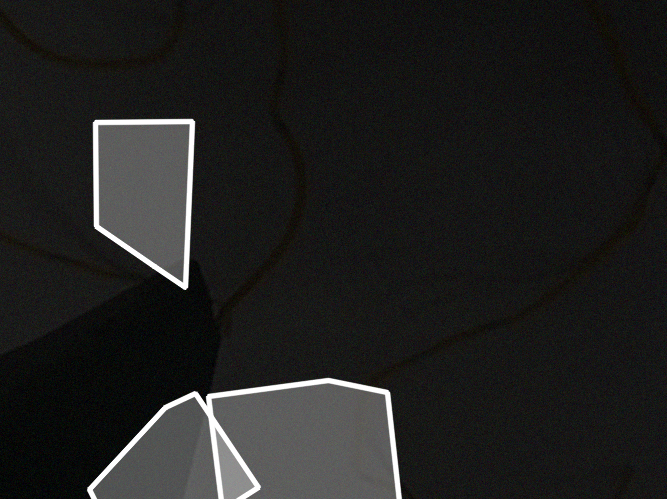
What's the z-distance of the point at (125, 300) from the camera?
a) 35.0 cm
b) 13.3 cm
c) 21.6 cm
b) 13.3 cm
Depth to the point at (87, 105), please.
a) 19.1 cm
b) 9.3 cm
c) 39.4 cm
a) 19.1 cm
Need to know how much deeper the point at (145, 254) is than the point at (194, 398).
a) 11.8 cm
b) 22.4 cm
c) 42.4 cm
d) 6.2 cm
d) 6.2 cm
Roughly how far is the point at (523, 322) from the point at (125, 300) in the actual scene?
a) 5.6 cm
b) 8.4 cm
b) 8.4 cm
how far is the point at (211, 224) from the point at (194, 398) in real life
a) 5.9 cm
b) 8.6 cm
a) 5.9 cm
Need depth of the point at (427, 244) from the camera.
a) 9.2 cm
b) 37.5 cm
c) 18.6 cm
c) 18.6 cm
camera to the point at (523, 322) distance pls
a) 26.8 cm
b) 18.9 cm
b) 18.9 cm
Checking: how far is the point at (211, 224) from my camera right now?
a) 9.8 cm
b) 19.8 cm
b) 19.8 cm
